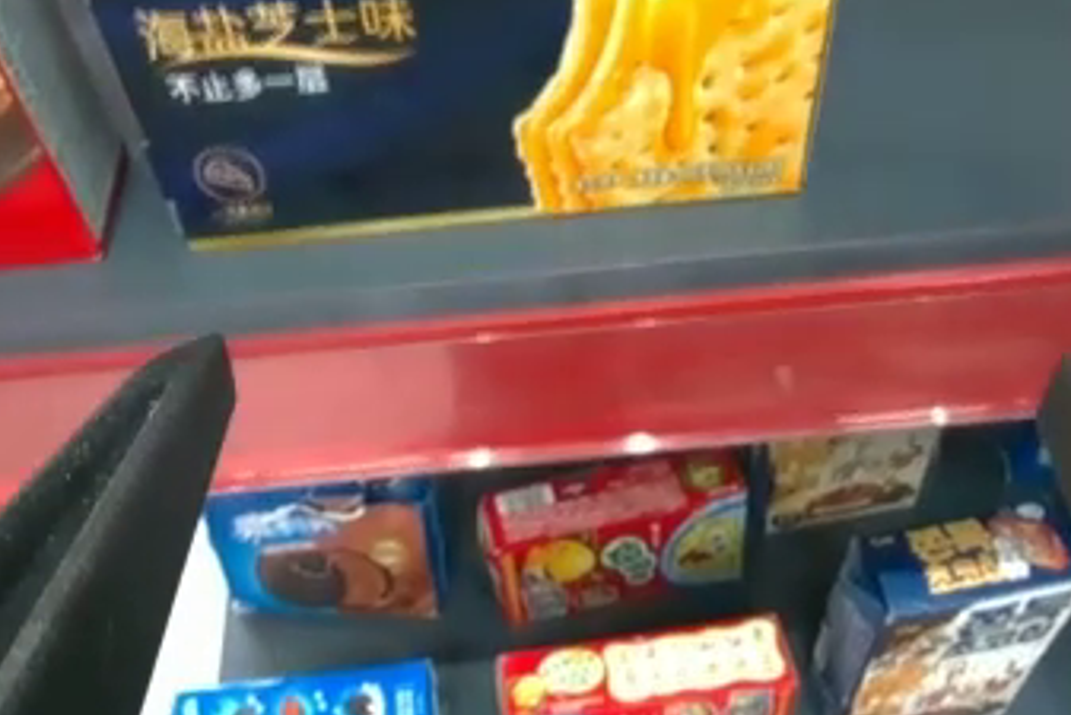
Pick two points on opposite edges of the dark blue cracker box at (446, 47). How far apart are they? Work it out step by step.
True size ≈ 15.2 cm
Endpoints: (109, 47), (821, 47)
Size in pixels = 821 - 109 = 712 px
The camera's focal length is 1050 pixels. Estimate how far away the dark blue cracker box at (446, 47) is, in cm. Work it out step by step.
Distance from the camera = focal length * true size / size in pixels = 1050 * 15.2 / 712 = 22.4 cm
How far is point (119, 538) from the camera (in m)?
0.095
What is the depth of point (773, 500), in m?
0.623
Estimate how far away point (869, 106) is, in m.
0.290
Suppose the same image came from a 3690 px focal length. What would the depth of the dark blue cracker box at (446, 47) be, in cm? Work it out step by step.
Distance from the camera = focal length * true size / size in pixels = 3690 * 15.2 / 712 = 78.8 cm
